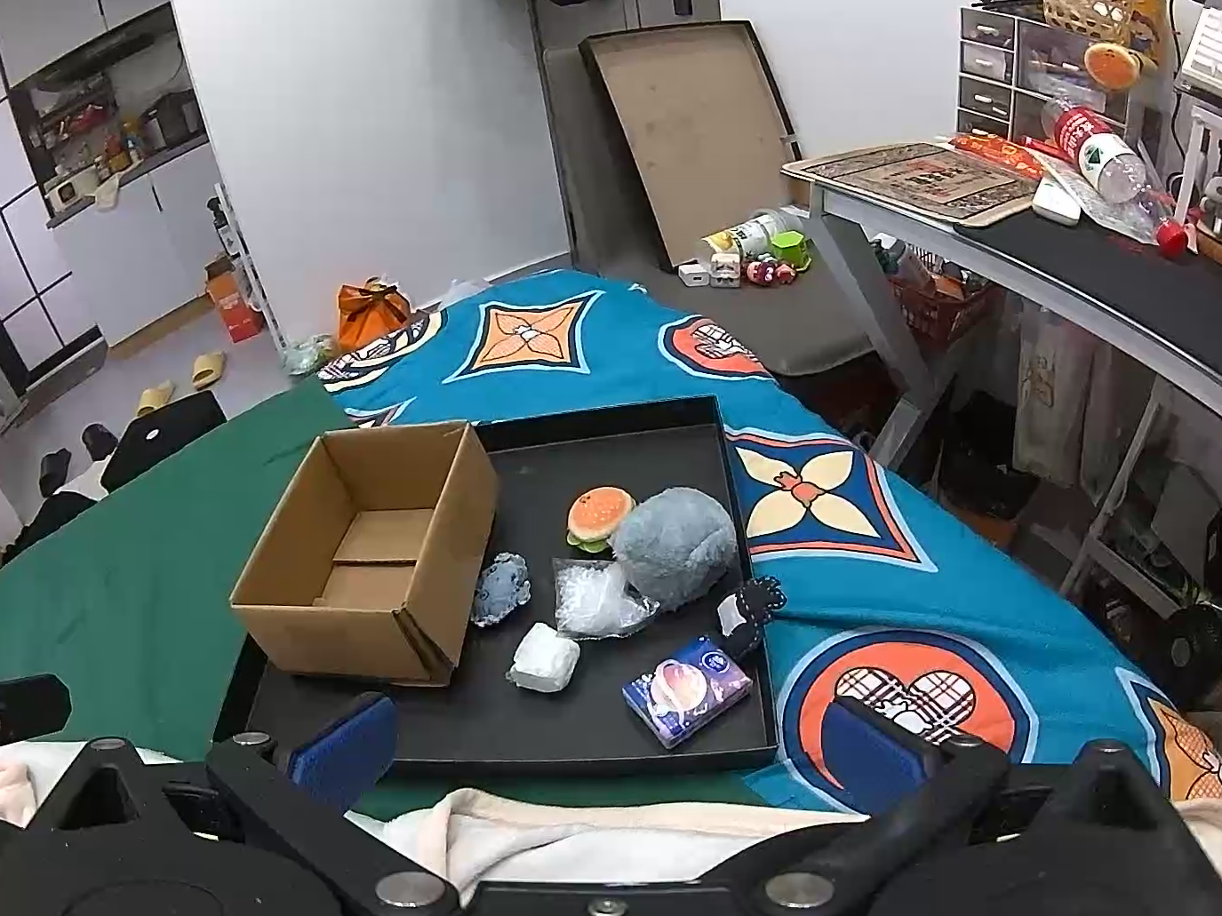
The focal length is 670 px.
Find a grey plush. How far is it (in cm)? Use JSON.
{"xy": [674, 544], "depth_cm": 43.9}
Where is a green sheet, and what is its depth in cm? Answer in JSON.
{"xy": [116, 604], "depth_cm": 59.7}
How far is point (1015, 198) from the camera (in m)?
0.44
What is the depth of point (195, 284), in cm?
227.8
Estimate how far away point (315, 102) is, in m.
1.28
